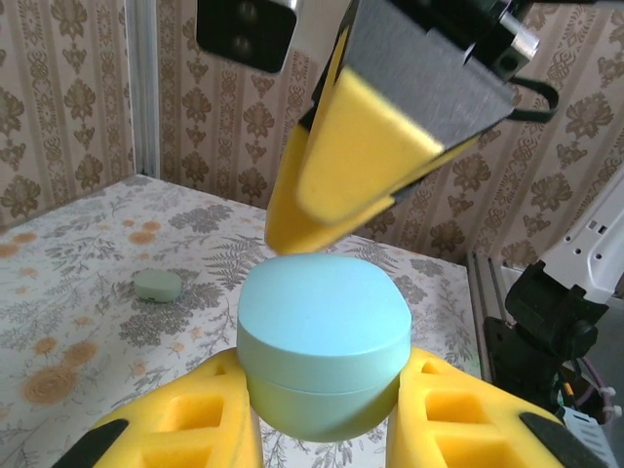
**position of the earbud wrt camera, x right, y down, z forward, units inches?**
(-7.9, 2.5, 18.9)

